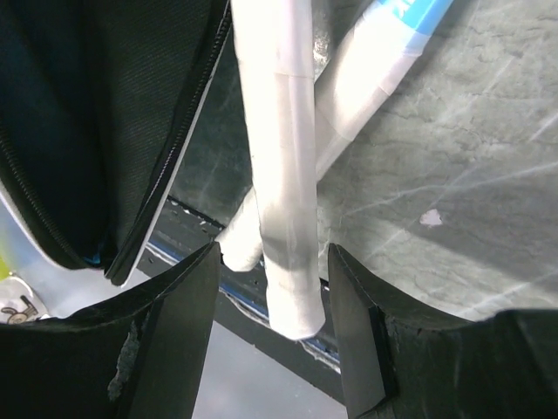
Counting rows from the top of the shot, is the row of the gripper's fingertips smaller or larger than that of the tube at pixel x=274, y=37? The row number is larger for the gripper's fingertips.
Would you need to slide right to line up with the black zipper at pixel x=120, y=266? No
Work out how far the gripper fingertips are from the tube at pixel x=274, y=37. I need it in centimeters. About 8.4 cm from the tube at pixel x=274, y=37.
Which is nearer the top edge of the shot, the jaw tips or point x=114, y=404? The jaw tips are closer to the top edge than point x=114, y=404.
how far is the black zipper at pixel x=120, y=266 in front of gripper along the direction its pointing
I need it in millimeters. Roughly 8 mm ahead of the tips.
